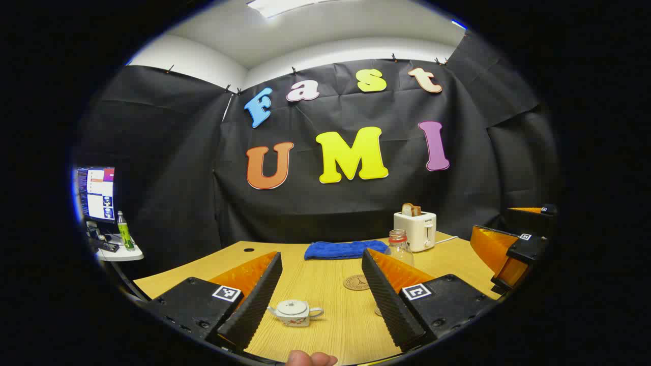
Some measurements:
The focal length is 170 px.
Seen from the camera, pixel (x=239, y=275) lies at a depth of 9 cm.
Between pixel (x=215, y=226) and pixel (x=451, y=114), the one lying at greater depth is pixel (x=215, y=226).
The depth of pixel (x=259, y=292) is 8 cm.
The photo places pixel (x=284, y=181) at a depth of 86 cm.
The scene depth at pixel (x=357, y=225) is 76 cm.
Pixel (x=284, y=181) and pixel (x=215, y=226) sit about 58 cm from each other.
